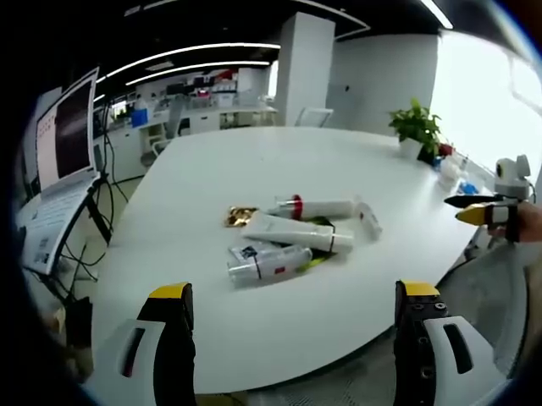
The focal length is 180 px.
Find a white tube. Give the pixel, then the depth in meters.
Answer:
(295, 232), 0.298 meters

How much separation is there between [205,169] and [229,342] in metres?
0.51

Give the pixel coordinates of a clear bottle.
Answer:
[268, 265]

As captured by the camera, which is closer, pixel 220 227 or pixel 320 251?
pixel 320 251

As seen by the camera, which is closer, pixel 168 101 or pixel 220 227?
pixel 220 227

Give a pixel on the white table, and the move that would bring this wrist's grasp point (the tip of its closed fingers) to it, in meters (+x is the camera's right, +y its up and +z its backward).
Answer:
(253, 170), offset (-0.105, 0.167, -0.417)

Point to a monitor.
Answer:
(62, 128)

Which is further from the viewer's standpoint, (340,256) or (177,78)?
(177,78)

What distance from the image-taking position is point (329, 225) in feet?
1.16

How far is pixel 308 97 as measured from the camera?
2.53 meters

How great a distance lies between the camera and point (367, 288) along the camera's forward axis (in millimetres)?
242

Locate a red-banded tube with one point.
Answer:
(311, 208)

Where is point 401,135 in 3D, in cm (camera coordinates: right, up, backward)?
(65.9, 41.9, -82.6)

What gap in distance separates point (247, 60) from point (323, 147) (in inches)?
218.99

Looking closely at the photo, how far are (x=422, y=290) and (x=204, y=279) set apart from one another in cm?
26.8

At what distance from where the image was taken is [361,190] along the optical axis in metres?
0.49

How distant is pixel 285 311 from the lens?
210 millimetres

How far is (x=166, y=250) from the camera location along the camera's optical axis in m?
0.27

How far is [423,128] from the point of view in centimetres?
74.8

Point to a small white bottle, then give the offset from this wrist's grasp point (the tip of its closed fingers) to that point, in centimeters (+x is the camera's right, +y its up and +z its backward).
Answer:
[367, 218], offset (16.8, 2.8, -22.2)

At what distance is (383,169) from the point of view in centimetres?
66.4

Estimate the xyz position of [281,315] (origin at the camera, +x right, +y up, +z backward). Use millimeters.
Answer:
(-9, -141, -206)

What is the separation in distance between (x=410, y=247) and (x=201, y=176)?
58.4 cm
